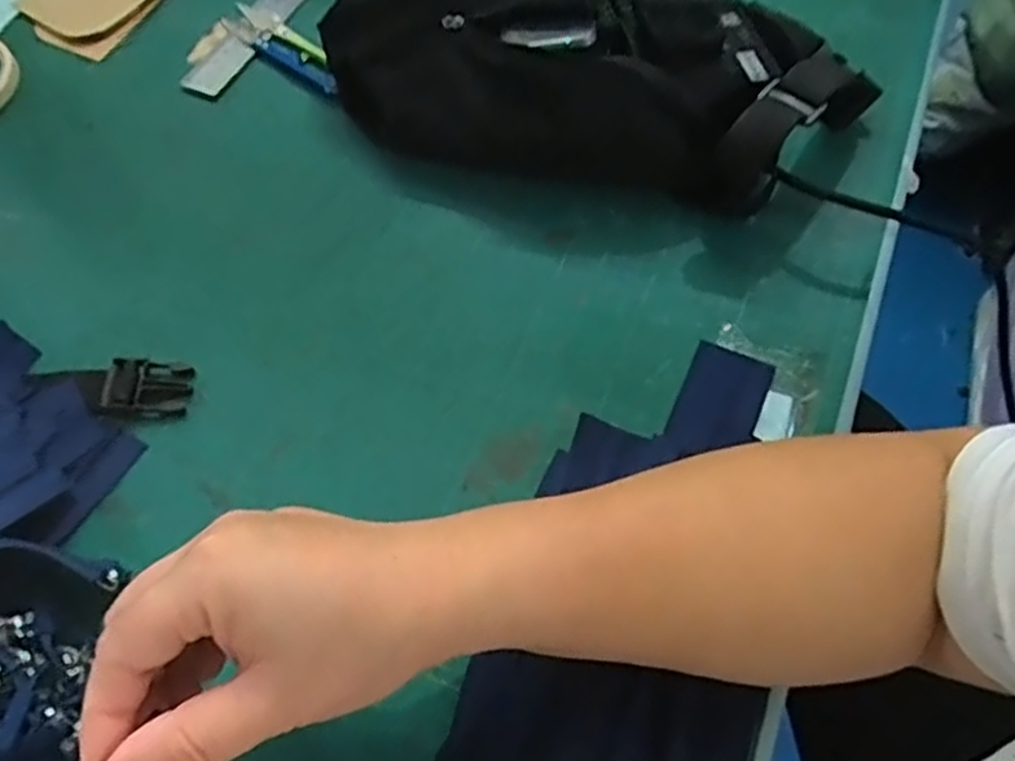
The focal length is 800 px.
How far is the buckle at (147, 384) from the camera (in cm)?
41.1
